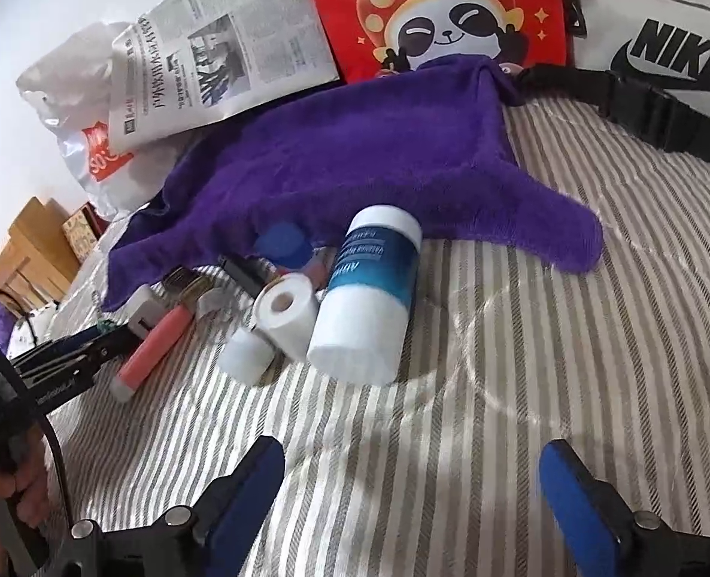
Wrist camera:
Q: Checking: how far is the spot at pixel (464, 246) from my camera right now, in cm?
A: Roughly 17.8 cm.
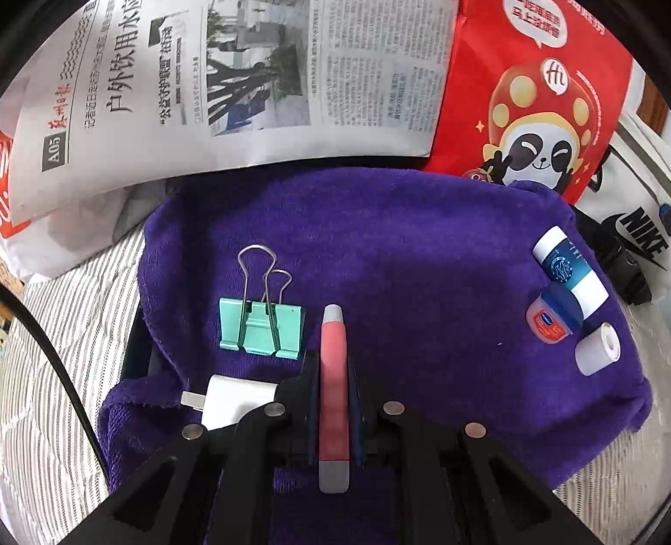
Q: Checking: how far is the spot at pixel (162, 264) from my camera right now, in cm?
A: Roughly 11.8 cm.
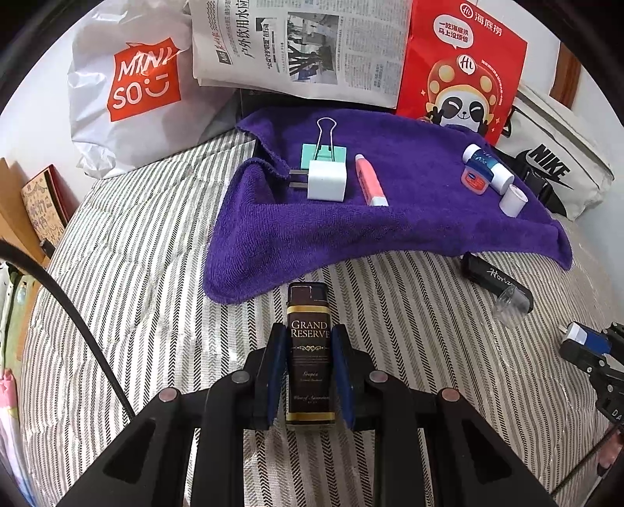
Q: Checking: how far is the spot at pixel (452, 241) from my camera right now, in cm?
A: Roughly 14.6 cm.
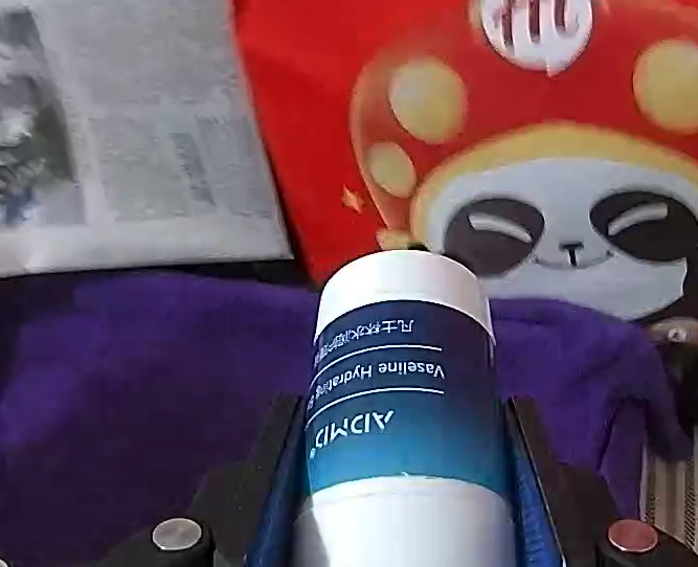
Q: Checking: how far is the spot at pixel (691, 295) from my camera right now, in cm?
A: Roughly 22.0 cm.
